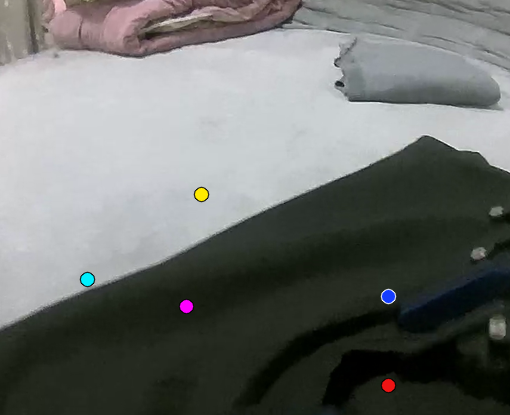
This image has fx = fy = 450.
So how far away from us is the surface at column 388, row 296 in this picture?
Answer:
Approximately 19.7 centimetres
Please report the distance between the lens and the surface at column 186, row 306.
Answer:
Approximately 19.3 centimetres
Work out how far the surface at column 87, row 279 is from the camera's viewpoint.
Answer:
Approximately 23.9 centimetres
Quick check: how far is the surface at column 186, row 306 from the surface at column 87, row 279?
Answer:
Approximately 7.9 centimetres
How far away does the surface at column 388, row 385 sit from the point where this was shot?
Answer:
Approximately 15.9 centimetres
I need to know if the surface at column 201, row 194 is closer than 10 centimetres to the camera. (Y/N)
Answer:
N
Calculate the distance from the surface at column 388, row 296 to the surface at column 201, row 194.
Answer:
Approximately 16.4 centimetres
